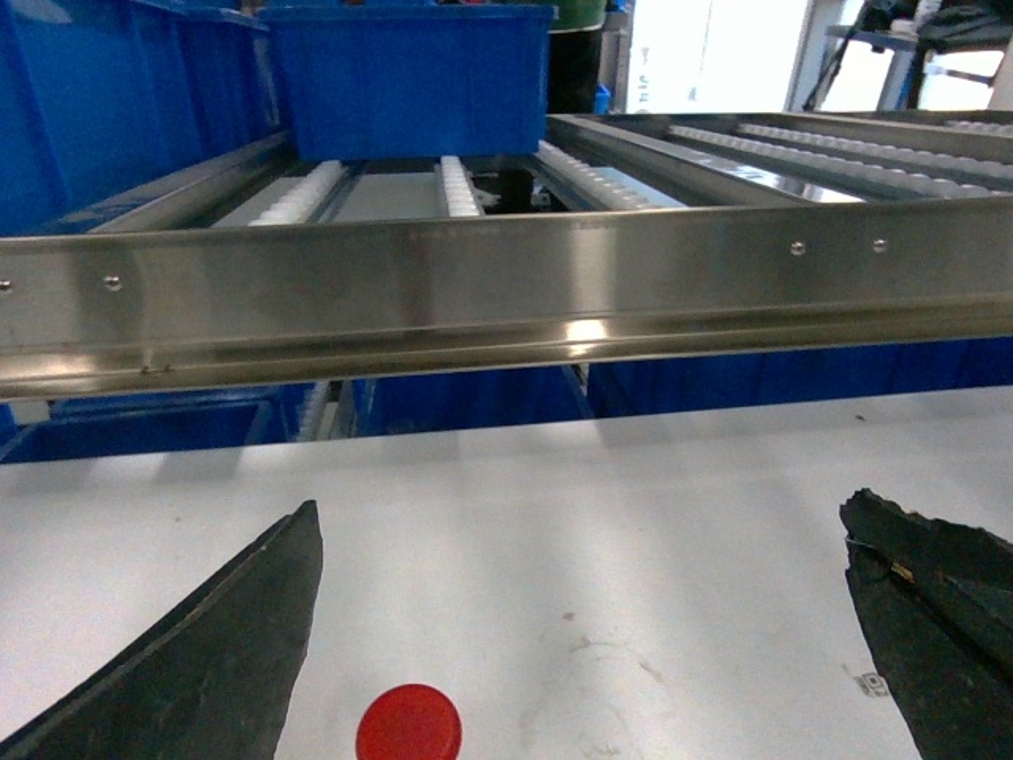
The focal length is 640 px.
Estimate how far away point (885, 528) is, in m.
0.093
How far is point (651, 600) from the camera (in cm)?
36.1
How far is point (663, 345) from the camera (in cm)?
42.0
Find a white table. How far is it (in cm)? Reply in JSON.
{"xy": [635, 521], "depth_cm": 40.9}
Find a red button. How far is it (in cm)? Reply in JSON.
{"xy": [407, 724], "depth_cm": 22.9}
